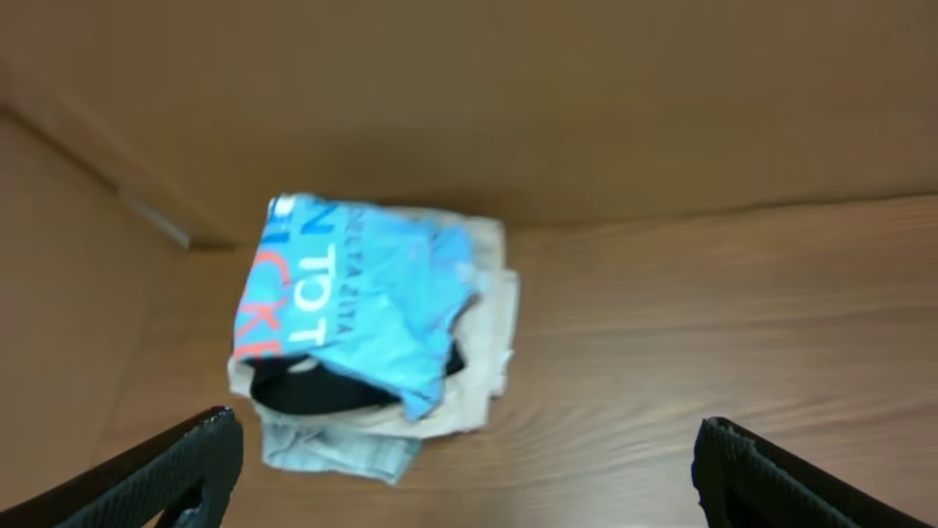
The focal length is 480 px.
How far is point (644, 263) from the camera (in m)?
0.620
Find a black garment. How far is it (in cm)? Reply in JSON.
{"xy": [314, 390], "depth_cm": 44.2}
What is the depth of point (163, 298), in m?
0.684
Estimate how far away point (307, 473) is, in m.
0.534
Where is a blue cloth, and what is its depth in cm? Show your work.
Position in the image: (359, 291)
Edges: (254, 266), (449, 327)
Size in pixels = √((449 - 254)² + (327 - 266)²) = 204 px
Physical size ≈ 20.4 cm
Distance = focal length · physical size / size in pixels = 480 · 20.4 / 204 = 48.0 cm
